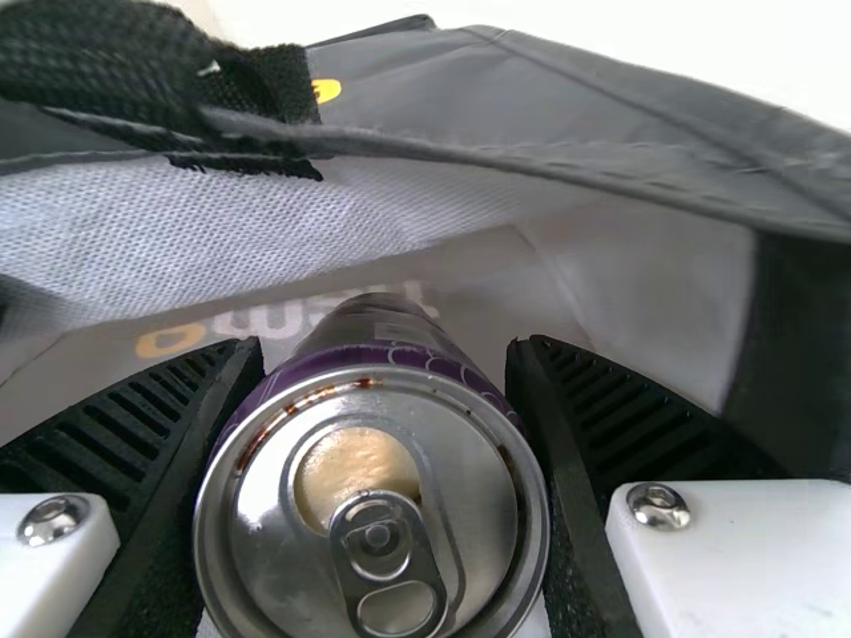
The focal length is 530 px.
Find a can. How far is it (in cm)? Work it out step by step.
Location: (370, 505)
Opposite edges: (209, 465), (537, 465)
Apparent span = 537 − 209 = 328 px
Physical span ≈ 5.0 cm
Depth = focal length × physical span ÷ apparent span = 530 × 5.0 ÷ 328 = 8.1 cm
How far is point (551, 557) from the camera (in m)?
0.080
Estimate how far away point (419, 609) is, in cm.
7.6
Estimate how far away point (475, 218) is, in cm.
10.9
